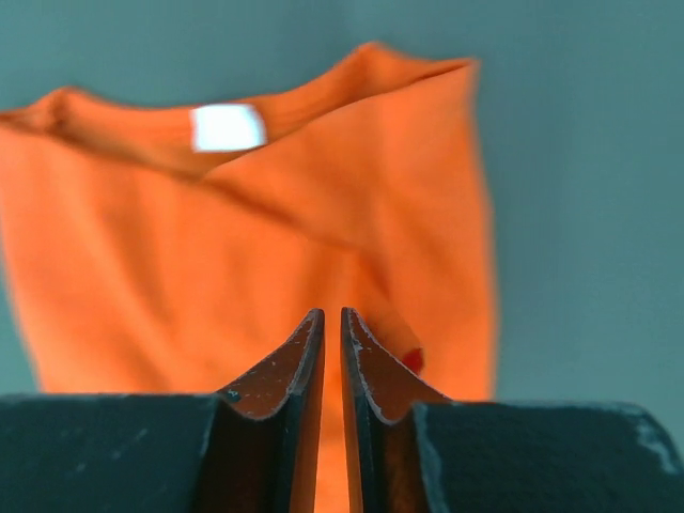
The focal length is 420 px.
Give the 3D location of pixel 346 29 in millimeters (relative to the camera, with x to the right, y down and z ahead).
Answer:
(2, -88, 159)

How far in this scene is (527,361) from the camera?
0.172 meters

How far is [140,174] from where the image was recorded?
6.76 inches

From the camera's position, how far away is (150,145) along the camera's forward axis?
176 mm

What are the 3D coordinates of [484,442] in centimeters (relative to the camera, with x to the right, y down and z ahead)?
(1.1, 1.4, 3.2)

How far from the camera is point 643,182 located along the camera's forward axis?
0.153m

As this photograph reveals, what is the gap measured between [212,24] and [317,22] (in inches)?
1.72

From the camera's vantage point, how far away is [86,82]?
0.589 feet

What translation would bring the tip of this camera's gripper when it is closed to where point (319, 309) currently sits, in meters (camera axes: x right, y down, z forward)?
(-0.005, -0.002, 0.006)

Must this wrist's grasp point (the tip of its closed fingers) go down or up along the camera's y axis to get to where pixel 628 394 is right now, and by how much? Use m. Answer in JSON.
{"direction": "down", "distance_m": 0.035}

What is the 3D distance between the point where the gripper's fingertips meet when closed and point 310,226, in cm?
3.8

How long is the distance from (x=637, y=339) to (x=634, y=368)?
1.2cm

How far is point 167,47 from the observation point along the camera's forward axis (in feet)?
0.562

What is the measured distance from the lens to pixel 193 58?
0.170 meters

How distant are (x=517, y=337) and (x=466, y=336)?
2.3 cm

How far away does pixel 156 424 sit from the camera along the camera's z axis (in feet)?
0.106

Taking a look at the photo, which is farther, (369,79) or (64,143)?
(64,143)

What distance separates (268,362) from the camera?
0.309 ft

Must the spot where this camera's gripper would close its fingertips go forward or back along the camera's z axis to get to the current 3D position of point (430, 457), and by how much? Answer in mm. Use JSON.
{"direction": "back", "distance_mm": 114}

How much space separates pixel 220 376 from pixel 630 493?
0.164 metres

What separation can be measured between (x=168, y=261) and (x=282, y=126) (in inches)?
2.83

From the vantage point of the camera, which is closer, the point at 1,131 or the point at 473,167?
the point at 473,167

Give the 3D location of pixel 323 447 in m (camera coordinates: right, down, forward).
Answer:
(-0.008, 0.080, 0.177)

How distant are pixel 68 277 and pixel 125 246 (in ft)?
0.113
